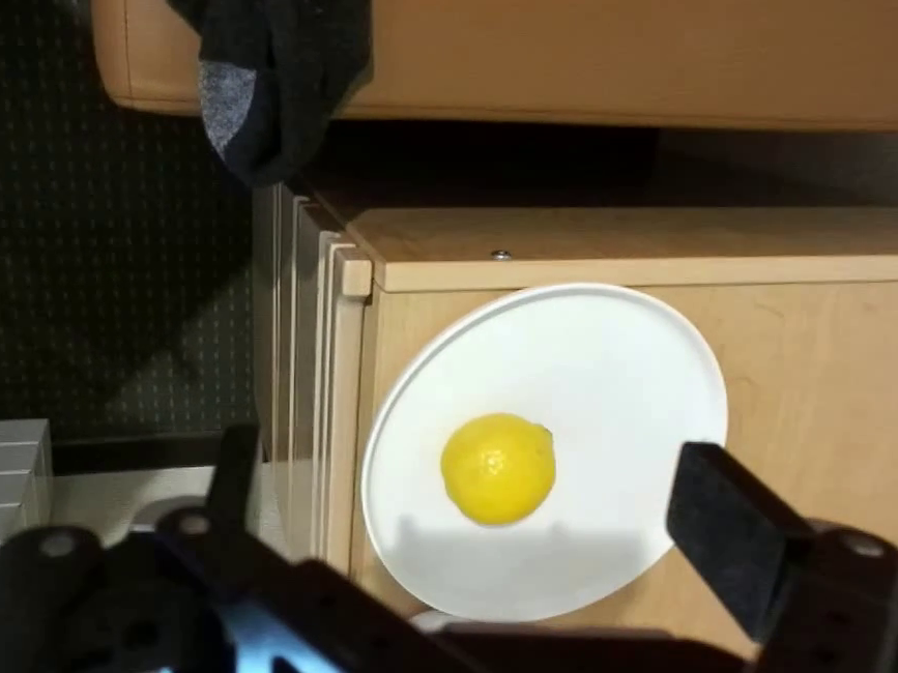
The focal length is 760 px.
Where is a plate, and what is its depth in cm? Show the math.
Position in the image: (605, 379)
Endpoints: (458, 614), (619, 288)
Size in pixels = √((619 − 458)² + (614 − 288)²) = 364 px
Actual size ≈ 26.2 cm
Distance from the camera = focal length × actual size ÷ size in pixels = 760 × 26.2 ÷ 364 = 54.7 cm
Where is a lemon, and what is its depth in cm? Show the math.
Position in the image: (497, 469)
Endpoints: (440, 469), (554, 469)
Size in pixels = 554 − 440 = 114 px
Actual size ≈ 7.2 cm
Distance from the camera = focal length × actual size ÷ size in pixels = 760 × 7.2 ÷ 114 = 48.0 cm
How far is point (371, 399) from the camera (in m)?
0.501
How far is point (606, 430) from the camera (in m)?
0.534
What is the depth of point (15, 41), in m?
1.039
